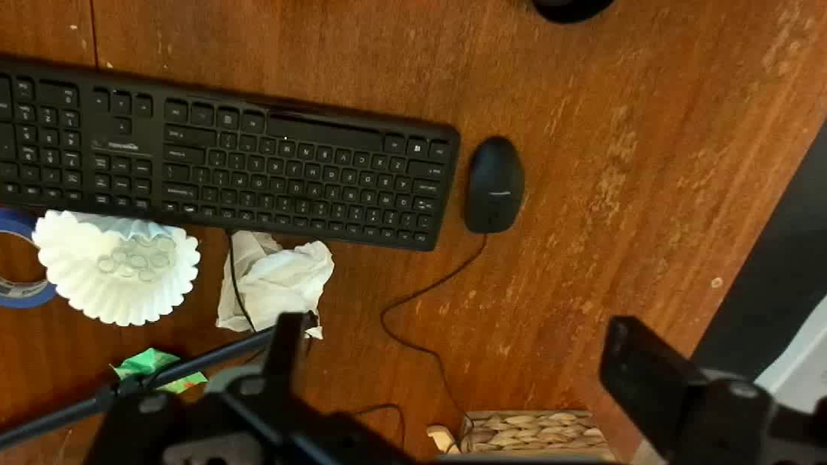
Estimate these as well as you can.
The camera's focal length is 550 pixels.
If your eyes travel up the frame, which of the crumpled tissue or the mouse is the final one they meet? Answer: the mouse
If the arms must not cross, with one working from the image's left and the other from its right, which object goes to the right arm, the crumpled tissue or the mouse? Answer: the mouse
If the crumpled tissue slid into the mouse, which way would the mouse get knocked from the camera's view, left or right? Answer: right
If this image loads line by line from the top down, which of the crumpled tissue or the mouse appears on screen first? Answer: the mouse
